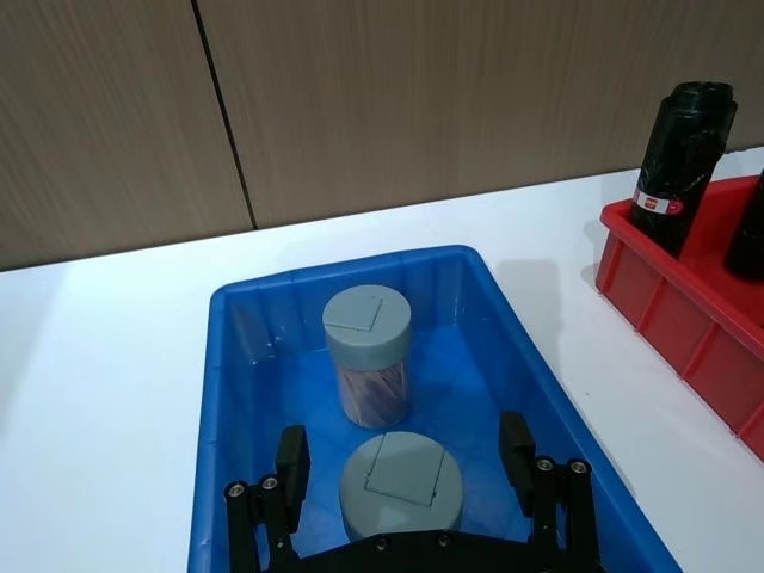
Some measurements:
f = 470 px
will need to grip the lid at column 367, row 316, how wide is it
[m] Just the number.
Answer:
0.045
The blue box — depth in m? Just the number.
Answer:
0.323
Work out how far the lid at column 367, row 316 is from the camera's viewpoint. [m] Just the number.
Answer:
0.254
